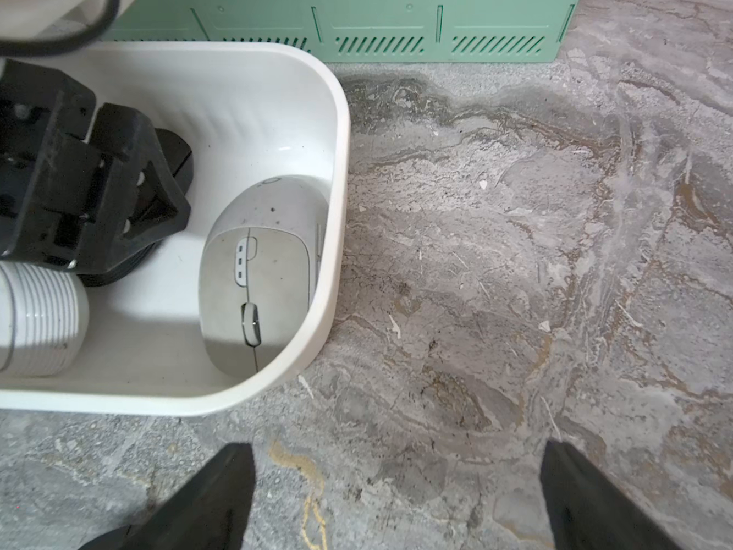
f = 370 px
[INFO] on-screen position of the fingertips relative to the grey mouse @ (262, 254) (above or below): below
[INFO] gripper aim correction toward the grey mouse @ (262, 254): 72 mm left, then 7 mm up
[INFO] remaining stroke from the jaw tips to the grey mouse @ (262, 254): 96 mm
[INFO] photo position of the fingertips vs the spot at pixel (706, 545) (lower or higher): higher
